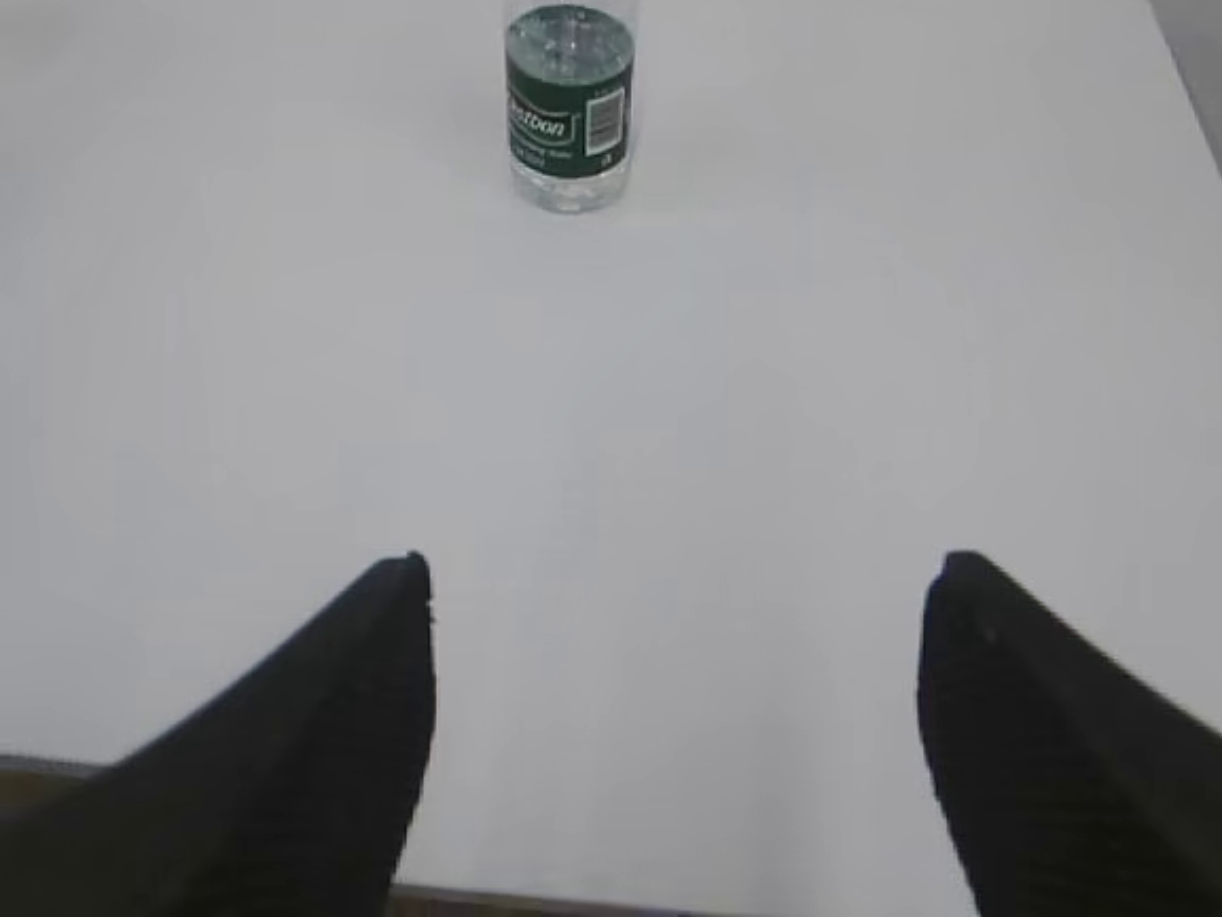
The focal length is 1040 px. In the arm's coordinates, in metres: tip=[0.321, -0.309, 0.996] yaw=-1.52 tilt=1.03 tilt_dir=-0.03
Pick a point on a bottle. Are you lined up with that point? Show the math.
Bottle: pixel (572, 5)
Going straight down, the gripper lands at: (557, 896)
Offset right in the image: about -0.014 m
Offset up in the image: about 0.321 m
Image right, in the arm's axes = (cos(yaw), sin(yaw)) = (cos(-1.52), sin(-1.52)) = (0.051, -0.999)
Image up, in the arm's axes = (-sin(yaw), cos(yaw)) = (0.999, 0.051)
Move = offset right * image right + offset up * image up = -0.014 * (0.051, -0.999) + 0.321 * (0.999, 0.051) = (0.320, 0.030) m
Goal = tip + move = (0.321, -0.309) + (0.320, 0.030) = (0.641, -0.279) m
Distance to move = sqrt(0.320^2 + 0.030^2) = 0.321 m
Lined up (within 0.02 m)? 0.321 >= 0.02, so no
